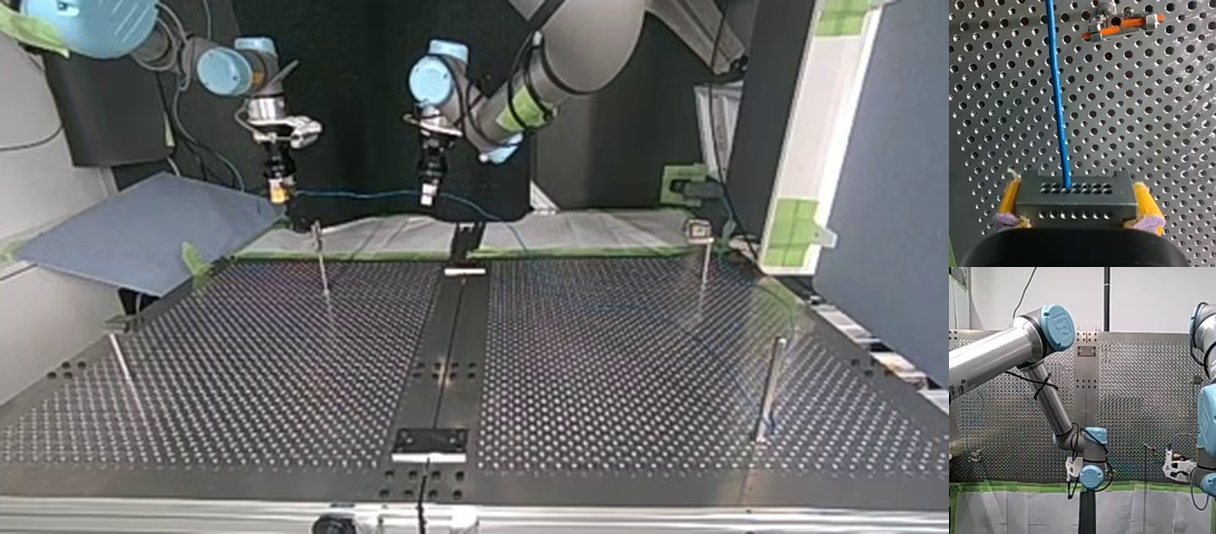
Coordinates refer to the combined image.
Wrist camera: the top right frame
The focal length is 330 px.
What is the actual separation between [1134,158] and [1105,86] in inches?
3.53

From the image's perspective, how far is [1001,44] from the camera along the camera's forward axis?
13.24 inches

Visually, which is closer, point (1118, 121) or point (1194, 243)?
point (1118, 121)

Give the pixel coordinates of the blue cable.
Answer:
(1058,100)

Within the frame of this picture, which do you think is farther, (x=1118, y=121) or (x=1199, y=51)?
(x=1118, y=121)

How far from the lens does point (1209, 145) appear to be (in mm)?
370

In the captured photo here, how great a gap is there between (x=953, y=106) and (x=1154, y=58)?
8.53 inches

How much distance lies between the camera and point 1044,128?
1.207ft

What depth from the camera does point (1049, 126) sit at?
370 millimetres

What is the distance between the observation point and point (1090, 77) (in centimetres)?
35.1

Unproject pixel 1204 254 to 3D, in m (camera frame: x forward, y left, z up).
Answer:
(0.425, -0.153, -0.152)

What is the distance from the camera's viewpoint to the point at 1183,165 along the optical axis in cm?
38.0

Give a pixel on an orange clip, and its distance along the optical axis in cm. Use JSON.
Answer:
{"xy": [1131, 23], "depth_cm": 17.4}

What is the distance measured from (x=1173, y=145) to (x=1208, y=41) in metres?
0.111

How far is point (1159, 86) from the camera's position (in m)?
0.348

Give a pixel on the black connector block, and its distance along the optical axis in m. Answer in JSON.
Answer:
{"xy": [1075, 195], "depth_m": 0.115}

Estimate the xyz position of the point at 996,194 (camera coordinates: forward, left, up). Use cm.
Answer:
(40.1, 10.4, -7.3)

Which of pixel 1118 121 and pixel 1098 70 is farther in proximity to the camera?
pixel 1118 121

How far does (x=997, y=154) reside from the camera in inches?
15.00

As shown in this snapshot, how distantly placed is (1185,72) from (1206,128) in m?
0.066
